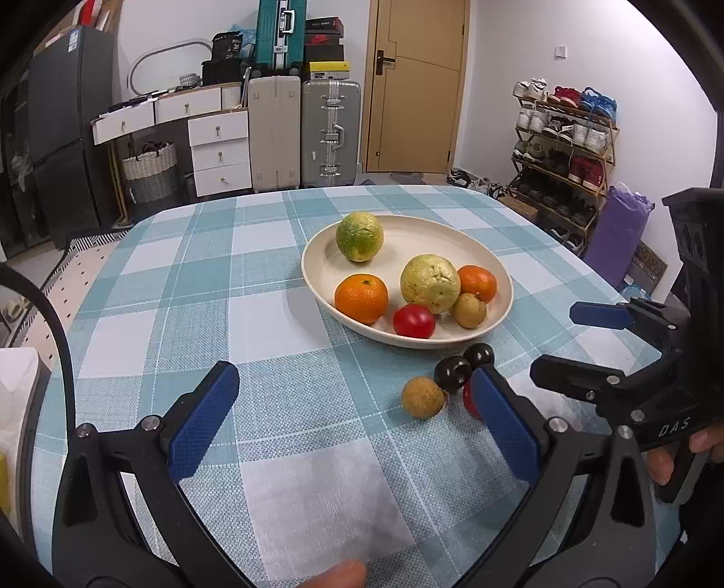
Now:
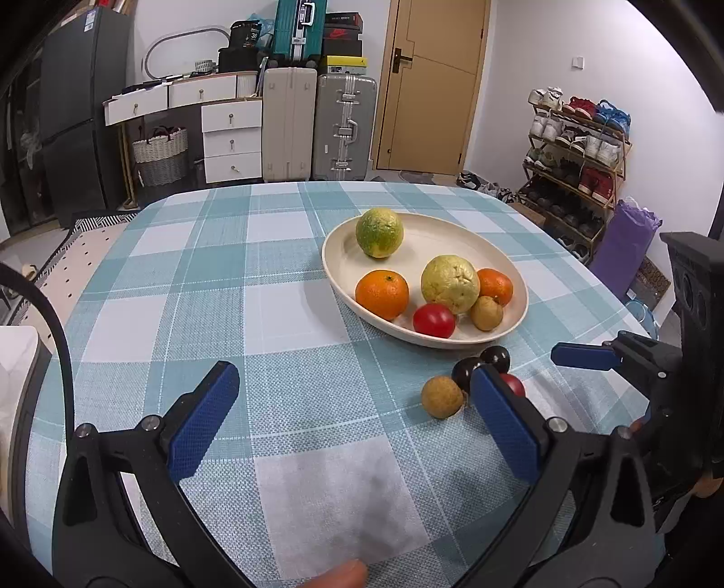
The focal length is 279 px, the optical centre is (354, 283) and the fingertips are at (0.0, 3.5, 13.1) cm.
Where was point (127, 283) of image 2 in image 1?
[119, 300]
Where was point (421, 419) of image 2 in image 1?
[403, 420]
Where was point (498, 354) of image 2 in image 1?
[481, 352]
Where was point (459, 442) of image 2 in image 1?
[444, 442]
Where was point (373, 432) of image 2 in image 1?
[355, 435]
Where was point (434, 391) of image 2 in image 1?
[413, 392]
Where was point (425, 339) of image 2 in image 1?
[405, 340]
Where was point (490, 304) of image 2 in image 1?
[471, 301]
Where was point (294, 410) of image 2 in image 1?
[277, 415]
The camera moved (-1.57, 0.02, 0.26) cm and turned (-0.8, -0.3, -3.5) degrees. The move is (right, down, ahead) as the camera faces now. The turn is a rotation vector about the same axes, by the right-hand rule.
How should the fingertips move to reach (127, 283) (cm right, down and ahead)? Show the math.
Match in image 1: (119, 300)
Lens distortion: too large to triangulate
Depth ~ 21.4 cm
Right of the camera ~ -23.2 cm
Down from the camera ~ 0.0 cm
Offset = (right, down, depth) - fingertips = (-23.2, 0.0, 21.4) - (0.0, 3.5, 13.1) = (-23.2, -3.5, 8.3) cm
Between the fingers? no
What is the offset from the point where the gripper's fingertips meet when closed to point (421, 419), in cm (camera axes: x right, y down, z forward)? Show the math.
Match in image 1: (403, 420)
Lens distortion: too large to triangulate
Depth ~ 16.0 cm
Right of the camera ~ 4.3 cm
Down from the camera ~ 8.7 cm
Offset = (right, down, depth) - fingertips = (4.3, 8.7, 16.0) - (0.0, 3.5, 13.1) = (4.3, 5.2, 2.9) cm
Between the fingers? no
